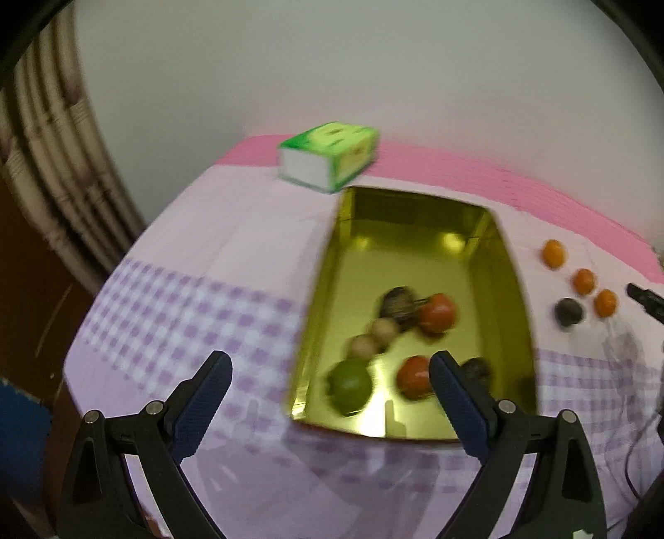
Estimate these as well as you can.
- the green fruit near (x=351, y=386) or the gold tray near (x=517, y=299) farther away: gold tray
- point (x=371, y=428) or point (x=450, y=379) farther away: point (x=371, y=428)
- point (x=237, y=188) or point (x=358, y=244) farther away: point (x=237, y=188)
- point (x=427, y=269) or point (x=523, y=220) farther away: point (x=523, y=220)
